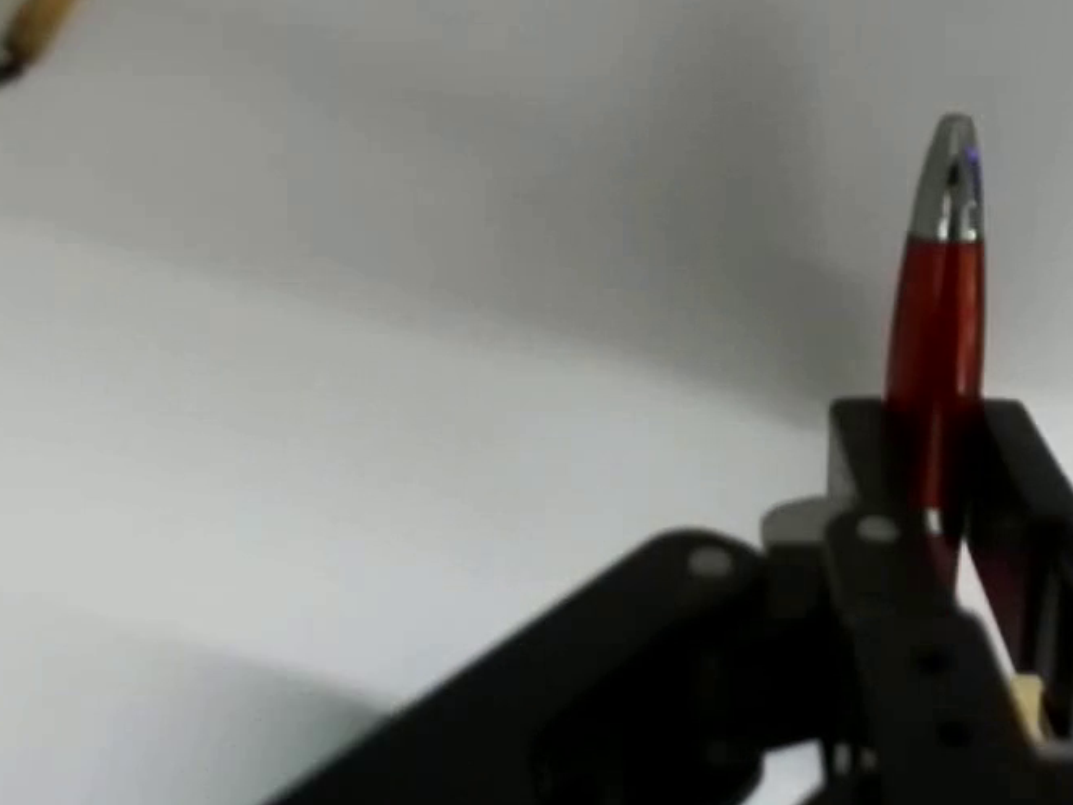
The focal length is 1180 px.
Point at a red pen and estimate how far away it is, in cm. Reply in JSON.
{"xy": [939, 292], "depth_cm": 15.6}
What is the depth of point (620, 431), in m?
0.19
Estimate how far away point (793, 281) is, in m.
0.18
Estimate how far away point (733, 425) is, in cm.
19.3
